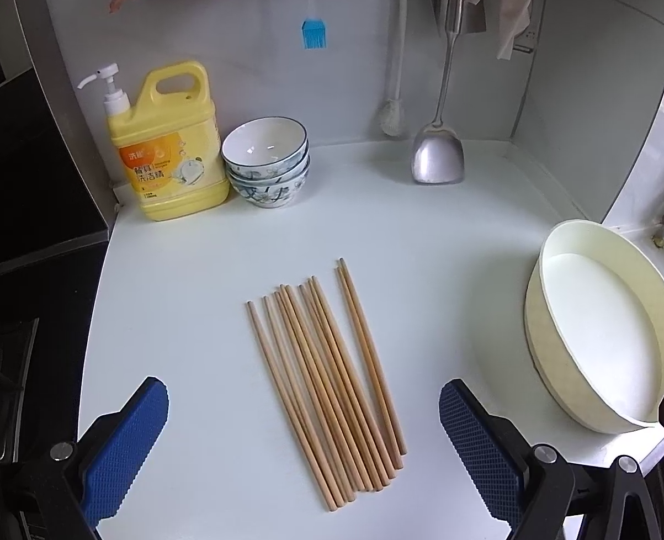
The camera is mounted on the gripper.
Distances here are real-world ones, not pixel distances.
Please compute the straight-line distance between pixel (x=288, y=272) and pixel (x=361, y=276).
88 mm.
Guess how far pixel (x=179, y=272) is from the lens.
404 mm.
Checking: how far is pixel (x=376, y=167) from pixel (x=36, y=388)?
610 mm.
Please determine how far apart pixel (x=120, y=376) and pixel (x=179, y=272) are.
154 mm.
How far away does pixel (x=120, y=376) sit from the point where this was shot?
308 mm.
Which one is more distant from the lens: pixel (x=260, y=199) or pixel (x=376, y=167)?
Pixel (x=376, y=167).
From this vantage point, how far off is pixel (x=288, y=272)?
408 mm.
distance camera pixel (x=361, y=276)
407 mm.
